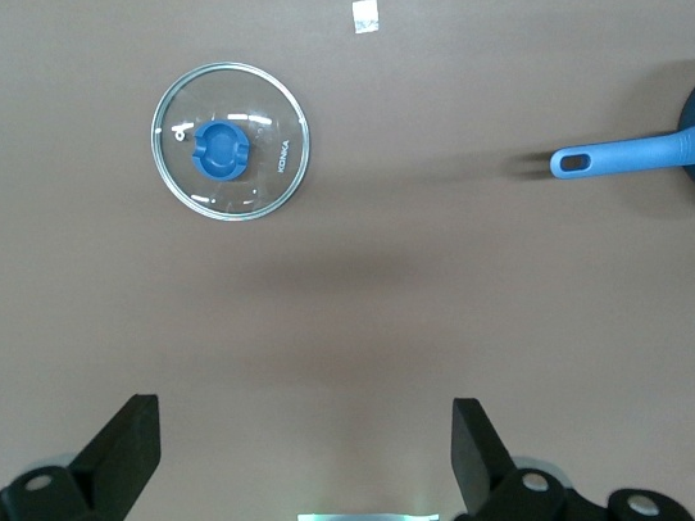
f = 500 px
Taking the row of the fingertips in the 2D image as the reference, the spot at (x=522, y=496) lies below it.
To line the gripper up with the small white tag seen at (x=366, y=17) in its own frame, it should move 37 mm right and 238 mm up.
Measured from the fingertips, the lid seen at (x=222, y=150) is 369 mm away.
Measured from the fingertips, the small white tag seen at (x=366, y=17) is 441 mm away.
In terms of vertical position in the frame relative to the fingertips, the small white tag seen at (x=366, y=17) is further up.
